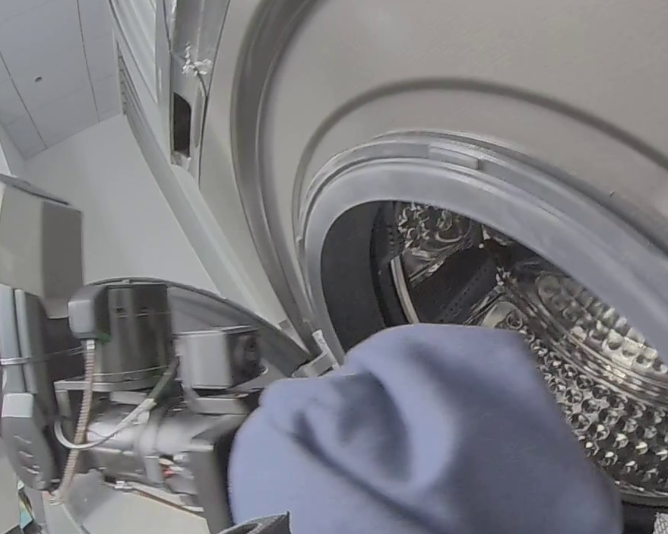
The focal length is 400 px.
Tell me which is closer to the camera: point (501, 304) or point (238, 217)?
point (238, 217)

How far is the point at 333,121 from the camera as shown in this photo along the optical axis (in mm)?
172

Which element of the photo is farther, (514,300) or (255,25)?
(514,300)

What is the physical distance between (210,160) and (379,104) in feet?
0.759

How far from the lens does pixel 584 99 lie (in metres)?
0.074

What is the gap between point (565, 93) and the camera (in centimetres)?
7.8

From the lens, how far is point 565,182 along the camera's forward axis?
88 mm

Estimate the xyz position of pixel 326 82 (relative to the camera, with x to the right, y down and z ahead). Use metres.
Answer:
(-0.006, -0.075, 0.159)

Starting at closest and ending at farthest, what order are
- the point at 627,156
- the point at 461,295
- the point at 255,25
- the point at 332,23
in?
1. the point at 627,156
2. the point at 332,23
3. the point at 255,25
4. the point at 461,295

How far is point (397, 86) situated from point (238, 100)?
5.03 inches

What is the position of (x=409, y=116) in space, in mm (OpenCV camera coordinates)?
(23, -51, 130)

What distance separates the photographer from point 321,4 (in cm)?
13.2

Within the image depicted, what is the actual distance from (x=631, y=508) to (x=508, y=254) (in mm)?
383

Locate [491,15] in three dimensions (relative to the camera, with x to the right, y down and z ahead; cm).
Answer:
(3.3, -6.2, 8.3)

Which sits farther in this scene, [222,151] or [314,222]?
[222,151]

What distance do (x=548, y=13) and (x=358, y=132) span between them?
96mm

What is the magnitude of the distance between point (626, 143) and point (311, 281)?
0.755 ft

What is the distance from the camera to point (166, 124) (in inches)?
14.26

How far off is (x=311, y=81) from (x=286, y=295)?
0.783 feet

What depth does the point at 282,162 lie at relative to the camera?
23.9 centimetres

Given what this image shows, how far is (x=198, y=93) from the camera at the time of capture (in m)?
0.266

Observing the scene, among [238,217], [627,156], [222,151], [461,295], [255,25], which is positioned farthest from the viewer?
[461,295]

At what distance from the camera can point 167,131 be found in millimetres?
373
